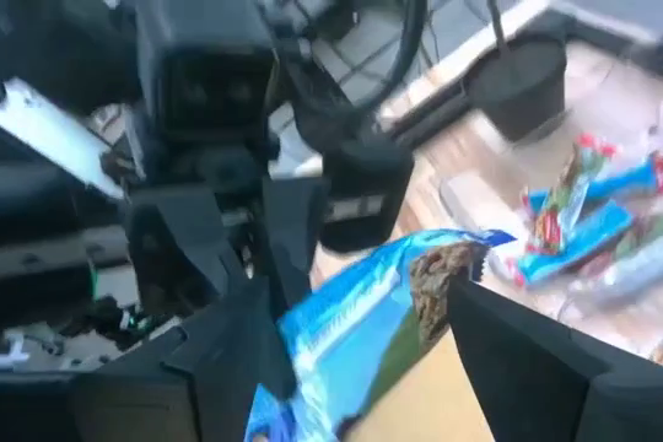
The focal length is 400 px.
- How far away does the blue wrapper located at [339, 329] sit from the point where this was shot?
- about 4.2 inches
